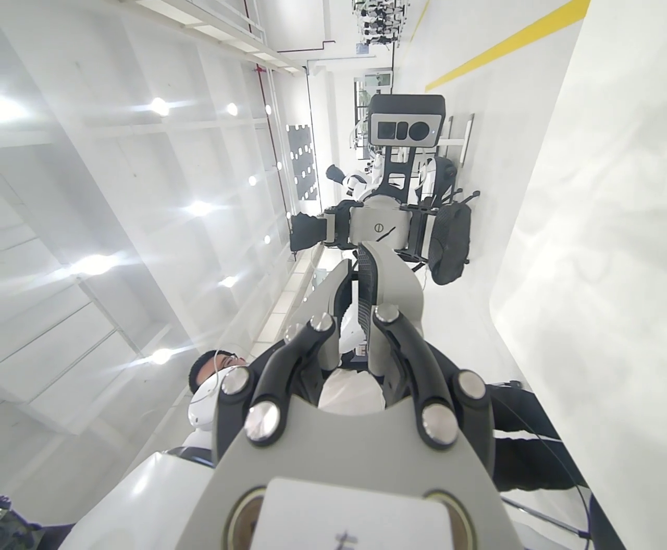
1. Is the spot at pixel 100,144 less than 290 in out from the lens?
yep
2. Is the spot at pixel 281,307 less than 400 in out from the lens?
yep
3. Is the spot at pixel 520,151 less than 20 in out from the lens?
nope
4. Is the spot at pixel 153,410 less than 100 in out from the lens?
nope
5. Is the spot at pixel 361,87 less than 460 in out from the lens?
yep
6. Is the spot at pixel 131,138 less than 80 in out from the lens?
nope
